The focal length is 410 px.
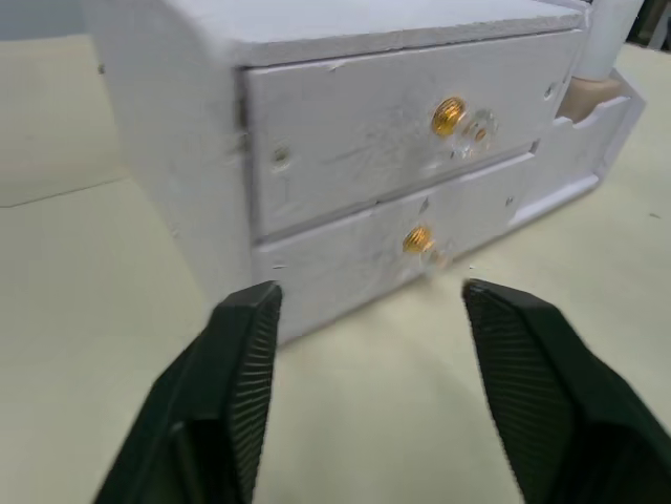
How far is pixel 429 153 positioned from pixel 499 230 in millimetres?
93

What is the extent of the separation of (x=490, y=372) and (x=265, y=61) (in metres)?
0.082

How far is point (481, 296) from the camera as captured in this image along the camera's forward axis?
0.090m

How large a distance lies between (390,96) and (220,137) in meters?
0.049

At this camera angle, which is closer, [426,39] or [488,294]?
[488,294]

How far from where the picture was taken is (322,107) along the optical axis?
106 mm

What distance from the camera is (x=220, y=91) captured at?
0.098 metres

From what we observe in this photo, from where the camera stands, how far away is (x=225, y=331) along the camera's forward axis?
6.9 cm

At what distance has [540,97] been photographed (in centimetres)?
16.7

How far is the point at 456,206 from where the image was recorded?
17.5 cm

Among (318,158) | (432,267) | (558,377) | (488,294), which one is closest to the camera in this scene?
(558,377)

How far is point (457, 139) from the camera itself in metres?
0.148

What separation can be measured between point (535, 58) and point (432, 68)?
55mm

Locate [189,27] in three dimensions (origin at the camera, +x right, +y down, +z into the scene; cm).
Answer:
(-3.6, -5.5, 10.2)

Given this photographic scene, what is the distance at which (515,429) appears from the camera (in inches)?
2.87

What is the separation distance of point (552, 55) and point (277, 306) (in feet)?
0.473

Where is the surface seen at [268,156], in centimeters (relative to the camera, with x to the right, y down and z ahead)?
(-1.7, -2.4, 10.6)

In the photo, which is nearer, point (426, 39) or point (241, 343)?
point (241, 343)

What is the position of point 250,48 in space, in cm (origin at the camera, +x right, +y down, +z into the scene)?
(-1.8, -4.4, 9.0)

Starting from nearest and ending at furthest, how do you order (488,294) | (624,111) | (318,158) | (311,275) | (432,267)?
1. (488,294)
2. (318,158)
3. (311,275)
4. (432,267)
5. (624,111)

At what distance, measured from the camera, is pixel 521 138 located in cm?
17.6

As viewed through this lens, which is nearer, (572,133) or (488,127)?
(488,127)

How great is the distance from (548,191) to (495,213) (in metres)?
0.066
